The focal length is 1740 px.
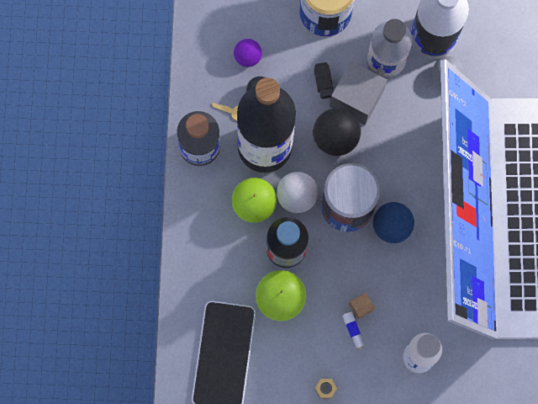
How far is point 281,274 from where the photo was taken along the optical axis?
2.343m

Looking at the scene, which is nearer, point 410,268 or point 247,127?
point 247,127

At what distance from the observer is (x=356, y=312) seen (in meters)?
2.371

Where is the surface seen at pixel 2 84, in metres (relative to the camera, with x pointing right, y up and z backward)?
(-0.479, 0.211, -3.138)

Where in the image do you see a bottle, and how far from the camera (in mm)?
[198, 138], 2327 mm

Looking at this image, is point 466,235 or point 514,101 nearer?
point 466,235

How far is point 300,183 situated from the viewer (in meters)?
2.367

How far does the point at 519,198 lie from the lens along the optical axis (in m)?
2.412

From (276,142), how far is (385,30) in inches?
8.46

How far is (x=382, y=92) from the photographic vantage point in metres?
2.443

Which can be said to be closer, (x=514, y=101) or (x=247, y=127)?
(x=247, y=127)

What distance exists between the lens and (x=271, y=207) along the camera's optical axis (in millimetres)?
2373

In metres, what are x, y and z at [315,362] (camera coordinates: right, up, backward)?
(0.064, -0.218, -2.375)

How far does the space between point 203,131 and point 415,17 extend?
0.338 meters

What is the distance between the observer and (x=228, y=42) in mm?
2464

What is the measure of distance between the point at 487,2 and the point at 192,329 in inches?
24.63

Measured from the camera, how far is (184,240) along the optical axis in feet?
7.894

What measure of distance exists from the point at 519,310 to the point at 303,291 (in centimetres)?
29.8
